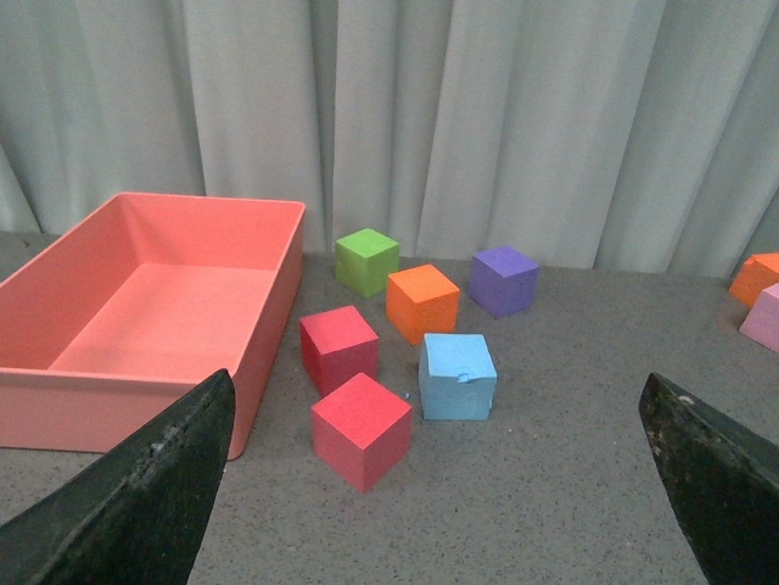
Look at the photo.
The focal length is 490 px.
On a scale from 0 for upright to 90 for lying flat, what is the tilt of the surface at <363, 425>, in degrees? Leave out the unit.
87
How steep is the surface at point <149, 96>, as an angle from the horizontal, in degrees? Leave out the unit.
87
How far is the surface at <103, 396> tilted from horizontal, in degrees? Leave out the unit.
83
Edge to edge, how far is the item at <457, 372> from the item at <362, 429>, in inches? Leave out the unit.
1.7
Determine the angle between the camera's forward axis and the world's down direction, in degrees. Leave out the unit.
58
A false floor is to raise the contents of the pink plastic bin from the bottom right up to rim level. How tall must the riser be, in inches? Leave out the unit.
3.9
